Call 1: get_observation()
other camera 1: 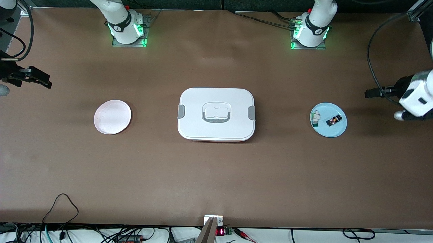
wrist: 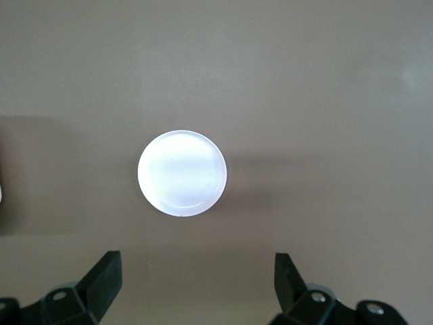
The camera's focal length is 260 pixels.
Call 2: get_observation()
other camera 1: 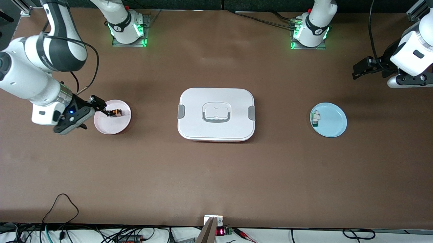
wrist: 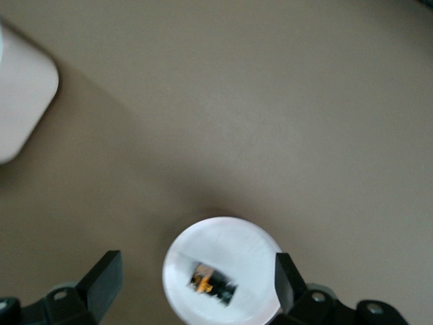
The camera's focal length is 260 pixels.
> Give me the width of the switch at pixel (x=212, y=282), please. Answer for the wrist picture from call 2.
3.7 cm
